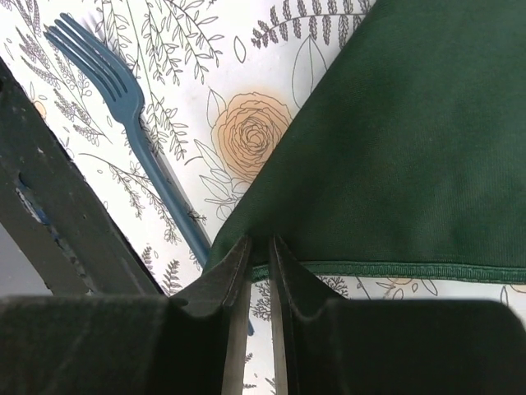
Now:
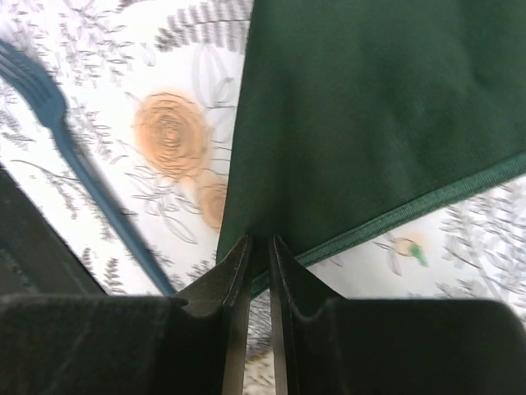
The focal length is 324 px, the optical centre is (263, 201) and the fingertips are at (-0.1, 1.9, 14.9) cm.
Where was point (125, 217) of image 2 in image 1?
[194, 221]
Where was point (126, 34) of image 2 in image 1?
[216, 26]
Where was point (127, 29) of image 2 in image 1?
[218, 20]
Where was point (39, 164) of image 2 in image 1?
[107, 160]
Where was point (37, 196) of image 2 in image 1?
[102, 191]
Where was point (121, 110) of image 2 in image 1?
[202, 109]
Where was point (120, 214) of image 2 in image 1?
[189, 216]
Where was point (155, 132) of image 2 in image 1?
[237, 134]
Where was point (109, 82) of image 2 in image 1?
[193, 78]
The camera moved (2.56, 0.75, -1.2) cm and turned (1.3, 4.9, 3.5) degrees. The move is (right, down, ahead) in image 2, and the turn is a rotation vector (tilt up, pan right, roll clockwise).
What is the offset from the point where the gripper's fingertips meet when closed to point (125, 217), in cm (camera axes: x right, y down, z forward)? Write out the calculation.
In image 1: (194, 221)
Lens distortion: small
Corrected for the turn = (194, 221) rotated by (-1.3, -4.9, -3.5) degrees = (166, 234)
Shift in x = 166 - 125 = 41 px
Pixels from centre = 166 - 263 = -97 px
Depth = (focal length × move right - pixels from centre × move ahead) / shift = (324 × 2.56 - (-97) × (-1.2)) / 41 = (829.44 - 116.4) / 41 = 713.04 / 41 = 17.4 cm
Right of the camera = (x - centre x) × depth / focal length = (125 - 263) × 17.4 / 324 = -7.4 cm
Down from the camera = (y - centre y) × depth / focal length = (217 - 201) × 17.4 / 324 = 0.9 cm
From the fingertips = (right, down, depth) - fingertips = (-7.4, 0.9, 17.4) - (-0.1, 1.9, 14.9) = (-7.3, -1.0, 2.5) cm
Between the fingers? no
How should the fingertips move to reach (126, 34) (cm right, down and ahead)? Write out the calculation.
In image 1: (216, 26)
Lens distortion: small
Corrected for the turn = (216, 26) rotated by (-1.3, -4.9, -3.5) degrees = (178, 36)
Shift in x = 178 - 126 = 52 px
Pixels from centre = 178 - 263 = -85 px
Depth = (focal length × move right - pixels from centre × move ahead) / shift = (324 × 2.56 - (-85) × (-1.2)) / 52 = (829.44 - 102) / 52 = 727.44 / 52 = 14.0 cm
Right of the camera = (x - centre x) × depth / focal length = (126 - 263) × 14.0 / 324 = -5.9 cm
Down from the camera = (y - centre y) × depth / focal length = (34 - 201) × 14.0 / 324 = -7.2 cm
From the fingertips = (right, down, depth) - fingertips = (-5.9, -7.2, 14.0) - (-0.1, 1.9, 14.9) = (-5.8, -9.1, -0.9) cm
Between the fingers? no
